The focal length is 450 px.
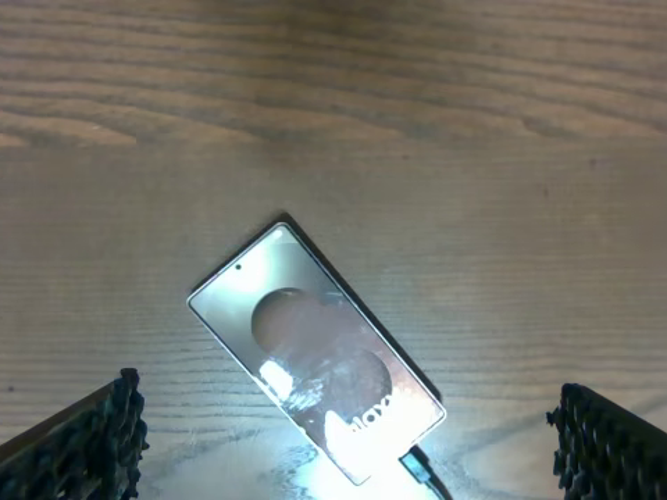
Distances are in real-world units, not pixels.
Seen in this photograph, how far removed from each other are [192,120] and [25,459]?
0.235m

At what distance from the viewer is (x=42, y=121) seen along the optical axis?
27.0 centimetres

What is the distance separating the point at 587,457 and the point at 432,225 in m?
0.212

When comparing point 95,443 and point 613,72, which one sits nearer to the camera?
point 95,443

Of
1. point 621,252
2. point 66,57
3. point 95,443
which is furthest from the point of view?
point 621,252

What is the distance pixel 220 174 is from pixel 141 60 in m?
0.079

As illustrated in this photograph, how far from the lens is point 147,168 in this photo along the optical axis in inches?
10.80

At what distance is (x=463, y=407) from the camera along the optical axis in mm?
295

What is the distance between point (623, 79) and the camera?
284mm

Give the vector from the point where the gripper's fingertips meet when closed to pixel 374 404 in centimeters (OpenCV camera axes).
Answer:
(2.1, 6.3, 18.5)

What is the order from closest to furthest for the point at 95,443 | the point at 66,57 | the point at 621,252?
1. the point at 95,443
2. the point at 66,57
3. the point at 621,252

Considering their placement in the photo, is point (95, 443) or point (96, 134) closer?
point (95, 443)

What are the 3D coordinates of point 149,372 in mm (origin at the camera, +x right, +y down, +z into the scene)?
(-112, 75, 283)

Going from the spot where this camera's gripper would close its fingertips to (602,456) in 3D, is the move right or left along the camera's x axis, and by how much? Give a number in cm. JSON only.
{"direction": "right", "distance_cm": 4.2}

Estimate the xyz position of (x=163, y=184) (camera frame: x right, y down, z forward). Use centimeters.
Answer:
(-10.1, -3.9, 27.5)

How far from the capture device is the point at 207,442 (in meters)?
0.288

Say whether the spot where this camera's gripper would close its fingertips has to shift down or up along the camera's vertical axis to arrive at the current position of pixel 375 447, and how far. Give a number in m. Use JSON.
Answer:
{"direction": "down", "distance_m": 0.091}

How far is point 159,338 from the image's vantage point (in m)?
0.282

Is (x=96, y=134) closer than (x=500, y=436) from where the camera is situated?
Yes

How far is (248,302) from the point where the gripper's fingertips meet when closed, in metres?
0.187

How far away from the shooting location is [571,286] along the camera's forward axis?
0.959 feet

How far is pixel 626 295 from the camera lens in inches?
11.60

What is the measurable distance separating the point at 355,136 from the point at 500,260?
12.3 centimetres

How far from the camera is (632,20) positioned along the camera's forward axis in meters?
0.282

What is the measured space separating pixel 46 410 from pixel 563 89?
0.380 metres

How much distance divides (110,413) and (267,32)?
24.6cm

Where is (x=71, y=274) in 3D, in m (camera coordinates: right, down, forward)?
(-0.155, 0.014, 0.276)
